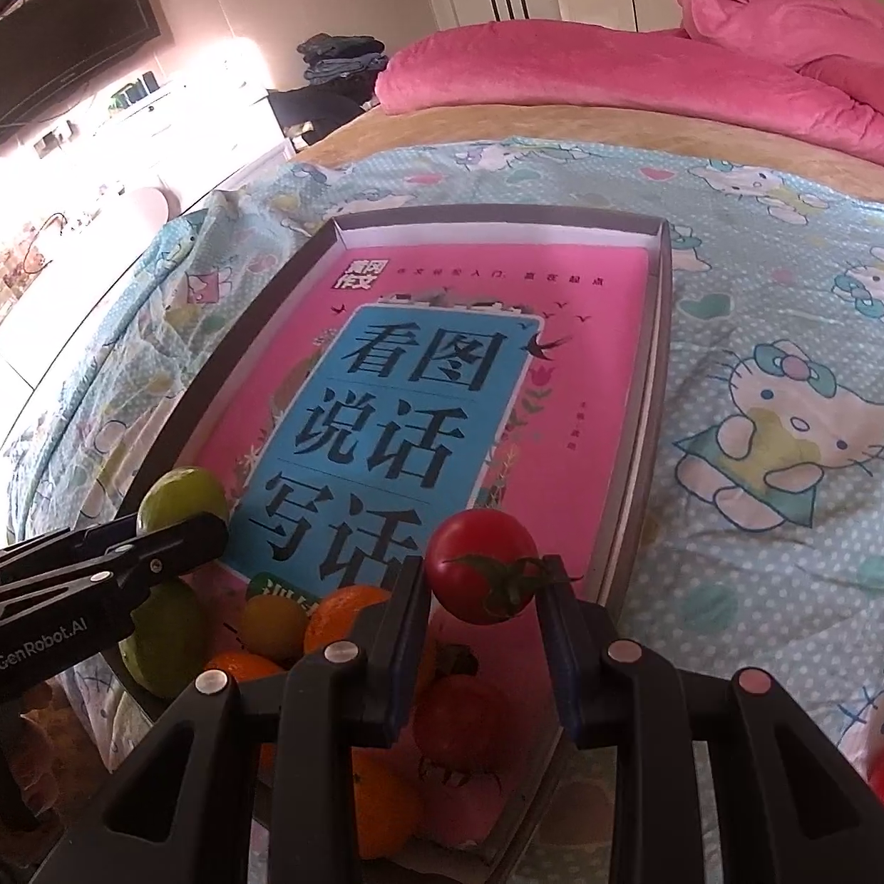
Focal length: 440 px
(1) Which side of the tomato at (483,567), left or right in the camera view, faces away from the small yellow fruit at (274,624)?
Solution: right
(2) To carry something from the small yellow fruit at (274,624) over to the tomato at (483,567), which direction in the camera image does the arm travel, right or left?
Solution: right
